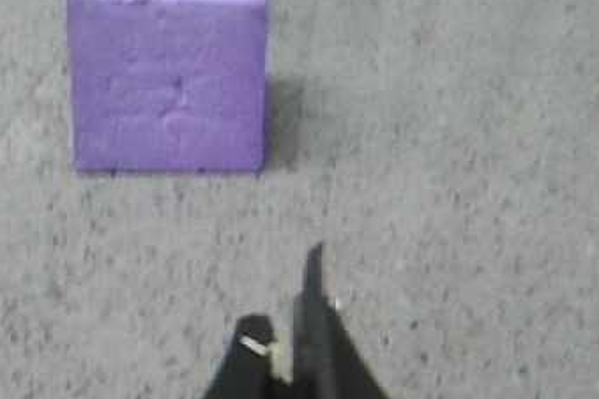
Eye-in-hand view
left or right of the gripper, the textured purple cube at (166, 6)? left
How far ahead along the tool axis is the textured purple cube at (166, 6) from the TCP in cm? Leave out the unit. 14.7
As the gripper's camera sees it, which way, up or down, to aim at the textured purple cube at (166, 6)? up
